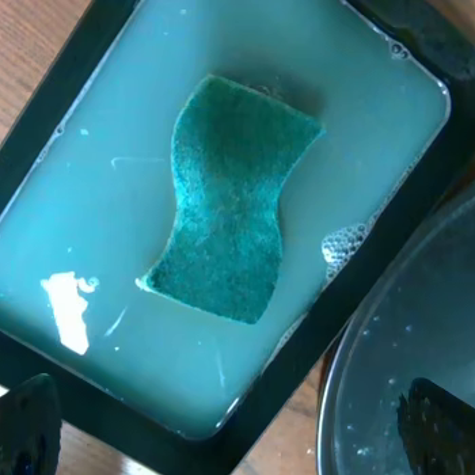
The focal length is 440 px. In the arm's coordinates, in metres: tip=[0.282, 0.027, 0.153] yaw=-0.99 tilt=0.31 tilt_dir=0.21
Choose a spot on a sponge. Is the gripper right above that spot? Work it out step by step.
Sponge: pixel (228, 204)
Spot straight below the gripper: (197, 272)
Error right in the image ~ 0.015 m
Error up in the image ~ 0.033 m
Image right, in the arm's axes = (cos(yaw), sin(yaw)) = (cos(-0.99), sin(-0.99)) = (0.549, -0.836)
Image up, in the arm's axes = (-sin(yaw), cos(yaw)) = (0.836, 0.549)
Move = error right * image right + error up * image up = 0.015 * (0.549, -0.836) + 0.033 * (0.836, 0.549) = (0.036, 0.006) m
New position = tip + move = (0.282, 0.027) + (0.036, 0.006) = (0.318, 0.033) m
Length of the move = sqrt(0.036**2 + 0.006**2) = 0.036 m
Lined up (within 0.02 m)? 0.036 >= 0.02, so no
